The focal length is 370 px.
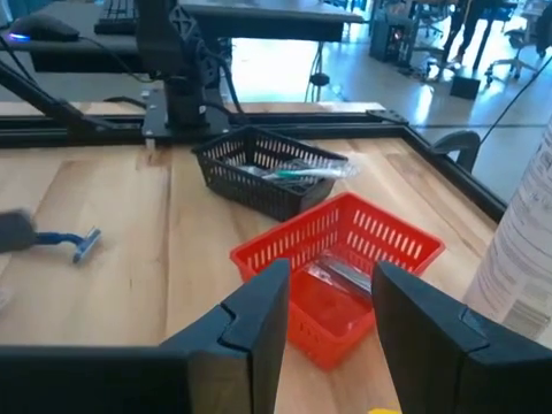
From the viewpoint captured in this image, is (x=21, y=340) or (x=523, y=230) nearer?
(x=523, y=230)

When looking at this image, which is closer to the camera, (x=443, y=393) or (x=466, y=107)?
(x=443, y=393)

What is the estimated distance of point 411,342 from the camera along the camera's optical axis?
7.7cm

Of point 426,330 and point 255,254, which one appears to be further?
point 255,254

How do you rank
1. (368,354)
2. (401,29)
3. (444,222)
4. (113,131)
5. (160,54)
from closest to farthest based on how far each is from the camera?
1. (368,354)
2. (444,222)
3. (160,54)
4. (113,131)
5. (401,29)

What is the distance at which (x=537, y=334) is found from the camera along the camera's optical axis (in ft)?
0.860

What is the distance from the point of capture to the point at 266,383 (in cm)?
7.4

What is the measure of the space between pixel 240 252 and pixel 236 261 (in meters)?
0.011

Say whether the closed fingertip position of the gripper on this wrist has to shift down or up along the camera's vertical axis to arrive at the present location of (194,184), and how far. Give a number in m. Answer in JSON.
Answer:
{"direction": "up", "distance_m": 0.047}

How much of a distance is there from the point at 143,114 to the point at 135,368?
2.081ft

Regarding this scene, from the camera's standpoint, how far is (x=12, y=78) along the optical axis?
0.487m

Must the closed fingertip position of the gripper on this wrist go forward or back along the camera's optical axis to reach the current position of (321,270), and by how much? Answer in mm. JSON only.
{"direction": "forward", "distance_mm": 245}

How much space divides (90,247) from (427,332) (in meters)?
0.357

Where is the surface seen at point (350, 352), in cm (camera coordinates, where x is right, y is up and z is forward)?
(5.8, -11.3, 28.4)

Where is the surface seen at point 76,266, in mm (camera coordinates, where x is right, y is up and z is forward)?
(-180, -54, 350)

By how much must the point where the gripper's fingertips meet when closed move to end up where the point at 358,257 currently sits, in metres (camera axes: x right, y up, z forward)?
(0.065, -0.032, 0.266)

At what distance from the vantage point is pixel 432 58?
13.554ft

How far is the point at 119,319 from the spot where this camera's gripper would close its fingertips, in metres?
0.251

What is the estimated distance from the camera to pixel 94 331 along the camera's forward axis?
0.292 metres

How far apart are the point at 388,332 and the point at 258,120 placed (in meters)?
0.579

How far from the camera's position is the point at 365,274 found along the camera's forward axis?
344 mm

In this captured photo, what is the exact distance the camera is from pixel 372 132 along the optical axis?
637mm

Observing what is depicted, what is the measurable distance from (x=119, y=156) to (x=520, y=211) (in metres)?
0.482

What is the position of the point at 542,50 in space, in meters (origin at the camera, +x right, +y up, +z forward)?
(2.944, 1.738, 3.881)

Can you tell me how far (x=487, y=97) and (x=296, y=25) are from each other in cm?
358.3

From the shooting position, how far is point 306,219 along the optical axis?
343mm

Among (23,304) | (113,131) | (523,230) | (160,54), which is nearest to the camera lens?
(523,230)
